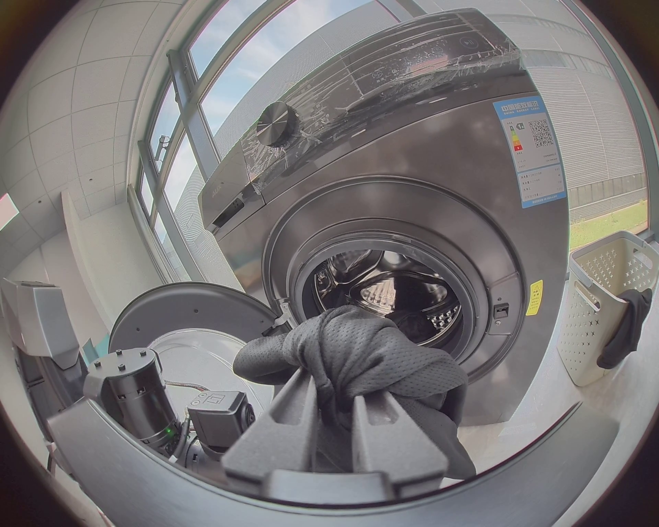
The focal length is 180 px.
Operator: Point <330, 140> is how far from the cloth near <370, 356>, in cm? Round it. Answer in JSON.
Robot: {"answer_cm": 21}
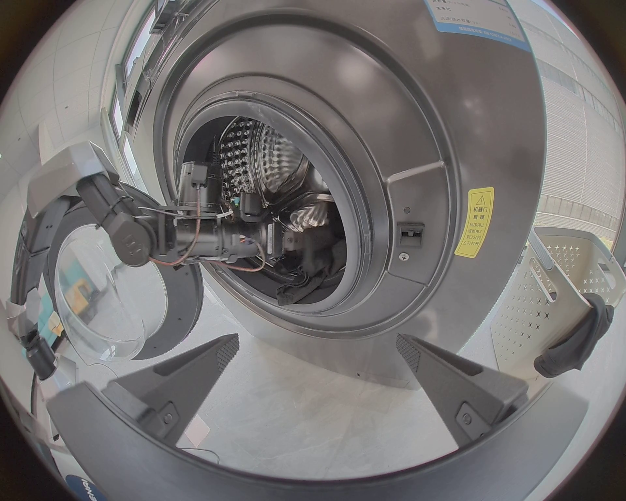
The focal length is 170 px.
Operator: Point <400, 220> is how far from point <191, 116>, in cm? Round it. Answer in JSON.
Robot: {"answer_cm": 25}
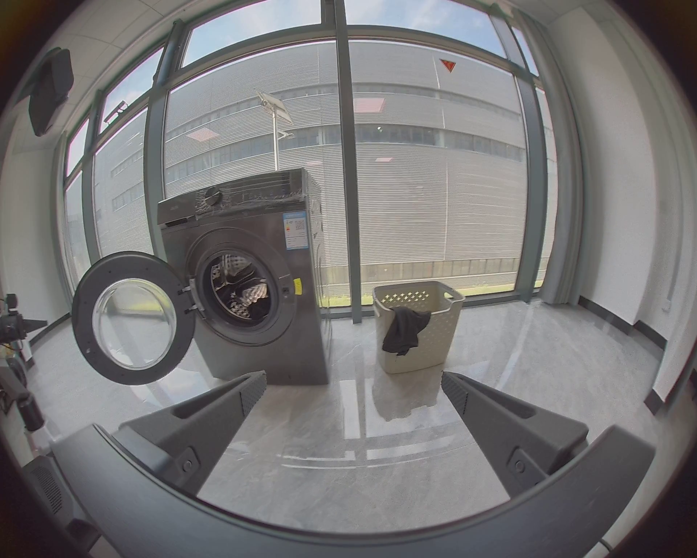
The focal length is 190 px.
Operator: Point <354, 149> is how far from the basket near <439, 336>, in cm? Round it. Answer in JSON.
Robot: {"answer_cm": 103}
